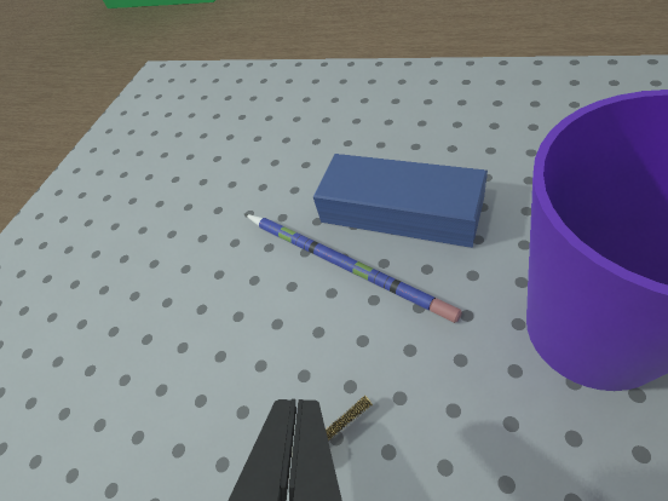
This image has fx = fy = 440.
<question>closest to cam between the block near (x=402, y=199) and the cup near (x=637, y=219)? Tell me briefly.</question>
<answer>Depth-wise, of the block near (x=402, y=199) and the cup near (x=637, y=219), the nearer is the cup.</answer>
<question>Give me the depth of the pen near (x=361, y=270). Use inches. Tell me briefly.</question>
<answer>The pen near (x=361, y=270) sits 9.3 inches from the camera.</answer>
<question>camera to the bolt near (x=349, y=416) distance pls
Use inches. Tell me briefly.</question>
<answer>From the lens, the bolt near (x=349, y=416) is about 7.5 inches away.</answer>
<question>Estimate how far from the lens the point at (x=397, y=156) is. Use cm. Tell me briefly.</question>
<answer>The point at (x=397, y=156) lies at roughly 29.3 centimeters from the camera.</answer>
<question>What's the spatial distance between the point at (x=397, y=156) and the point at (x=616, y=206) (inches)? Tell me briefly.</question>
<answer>The point at (x=397, y=156) and the point at (x=616, y=206) sit about 5.5 inches from each other.</answer>
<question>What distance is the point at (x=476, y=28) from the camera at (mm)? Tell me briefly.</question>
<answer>Along the camera's viewing axis, the point at (x=476, y=28) is 1884 millimeters out.</answer>
